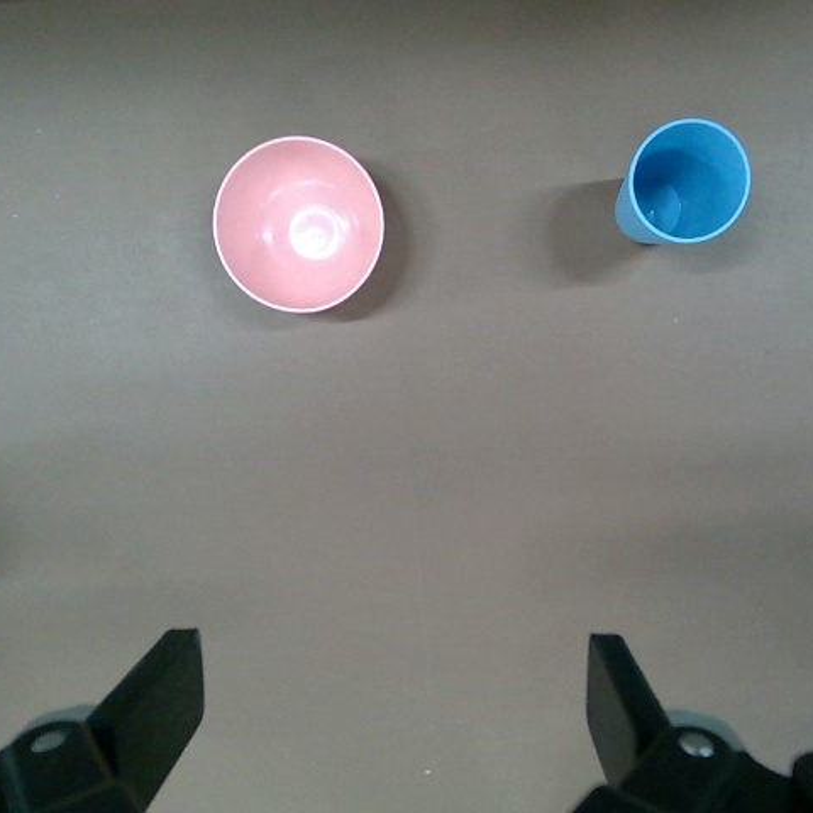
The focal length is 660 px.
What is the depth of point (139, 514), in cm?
59.7
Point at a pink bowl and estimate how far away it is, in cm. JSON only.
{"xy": [298, 212], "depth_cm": 54.9}
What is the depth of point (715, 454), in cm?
57.0
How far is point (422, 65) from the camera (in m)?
0.544
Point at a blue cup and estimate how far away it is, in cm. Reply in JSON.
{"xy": [686, 185], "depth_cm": 52.5}
